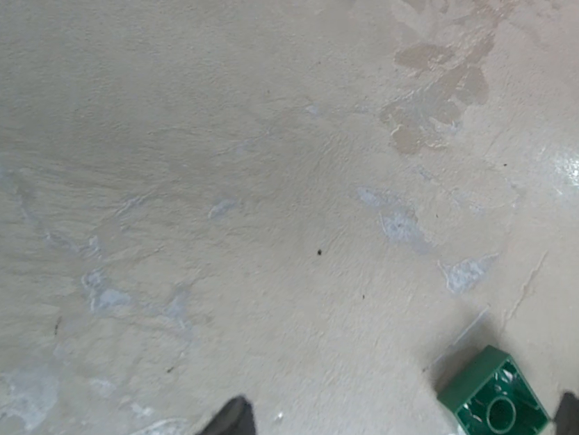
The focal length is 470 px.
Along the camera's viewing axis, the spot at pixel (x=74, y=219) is 7.4 inches out.
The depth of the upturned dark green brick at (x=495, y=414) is 7.1 inches.
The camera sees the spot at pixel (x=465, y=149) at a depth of 7.8 inches.
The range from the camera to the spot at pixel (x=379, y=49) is 7.8 inches.
